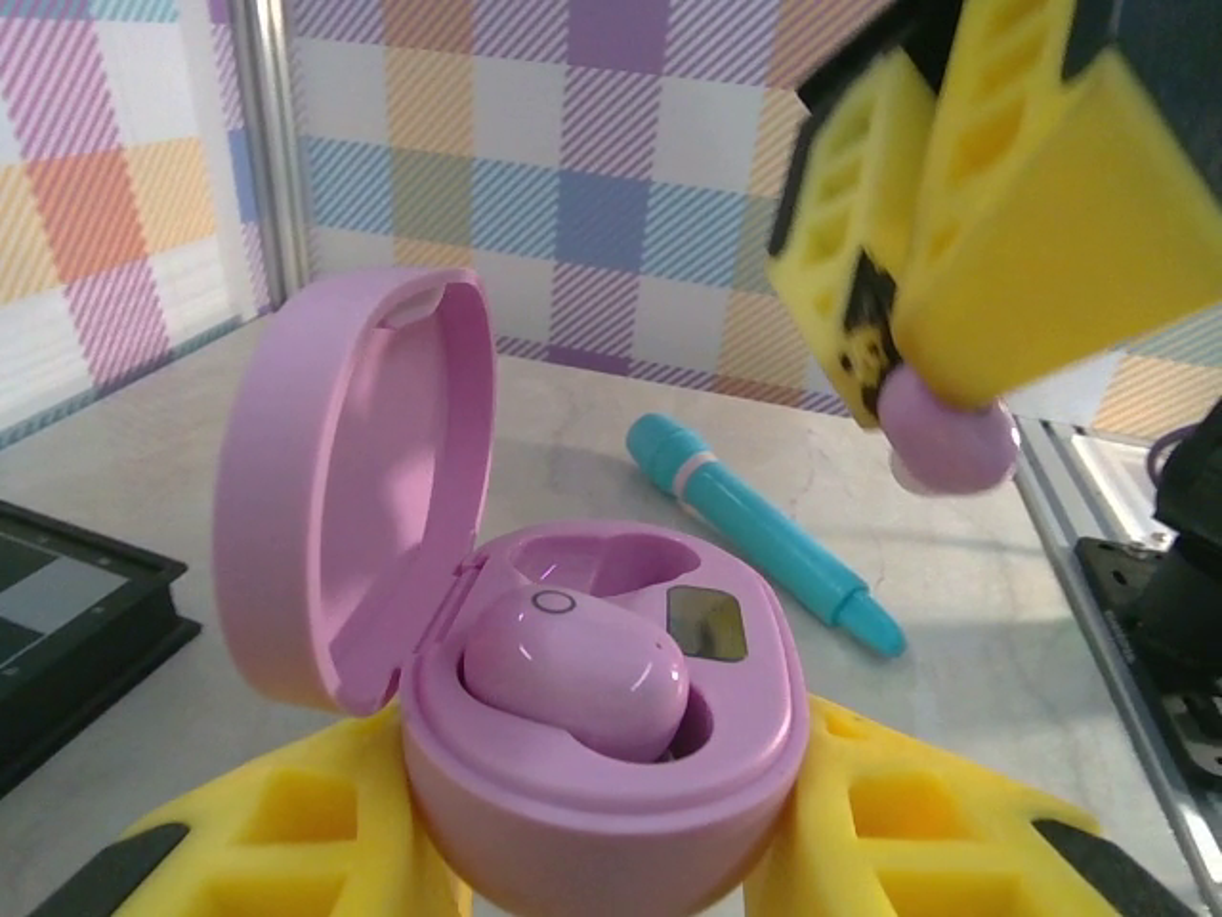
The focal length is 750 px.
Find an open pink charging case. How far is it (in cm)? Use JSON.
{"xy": [596, 812], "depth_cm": 5.6}
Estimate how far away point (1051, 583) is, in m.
0.478
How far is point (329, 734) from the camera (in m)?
0.073
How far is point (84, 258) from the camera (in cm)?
58.1
